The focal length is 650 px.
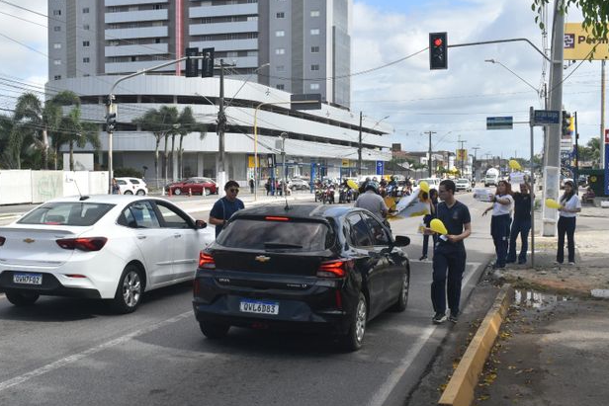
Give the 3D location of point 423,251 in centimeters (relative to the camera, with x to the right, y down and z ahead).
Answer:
(266, 108, 1464)

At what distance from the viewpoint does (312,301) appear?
6.32 metres

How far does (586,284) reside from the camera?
1112 cm

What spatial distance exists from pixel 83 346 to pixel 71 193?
41288mm

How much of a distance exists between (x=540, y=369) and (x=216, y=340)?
11.0ft

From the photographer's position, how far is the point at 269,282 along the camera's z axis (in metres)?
6.42

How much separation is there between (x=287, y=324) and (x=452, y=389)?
1874 millimetres

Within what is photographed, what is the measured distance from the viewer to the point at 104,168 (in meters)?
79.3

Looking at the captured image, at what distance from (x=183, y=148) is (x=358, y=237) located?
72.9 metres

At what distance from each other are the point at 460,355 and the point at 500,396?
134 cm

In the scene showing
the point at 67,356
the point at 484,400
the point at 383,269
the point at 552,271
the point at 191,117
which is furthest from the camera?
the point at 191,117

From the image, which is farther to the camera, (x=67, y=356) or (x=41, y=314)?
(x=41, y=314)

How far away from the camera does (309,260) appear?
6.42 meters

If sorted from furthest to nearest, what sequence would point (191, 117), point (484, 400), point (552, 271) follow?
point (191, 117), point (552, 271), point (484, 400)

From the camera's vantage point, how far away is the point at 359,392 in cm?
557

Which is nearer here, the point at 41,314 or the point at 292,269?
the point at 292,269

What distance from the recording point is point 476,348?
6352 mm

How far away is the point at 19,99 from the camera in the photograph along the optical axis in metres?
54.5

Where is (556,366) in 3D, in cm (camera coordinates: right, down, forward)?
(243, 159, 637)

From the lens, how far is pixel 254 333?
7525 mm

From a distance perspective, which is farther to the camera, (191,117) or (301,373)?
(191,117)

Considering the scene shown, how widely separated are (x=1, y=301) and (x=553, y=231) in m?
15.6

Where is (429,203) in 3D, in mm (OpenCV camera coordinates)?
(2662, 0, 13979)
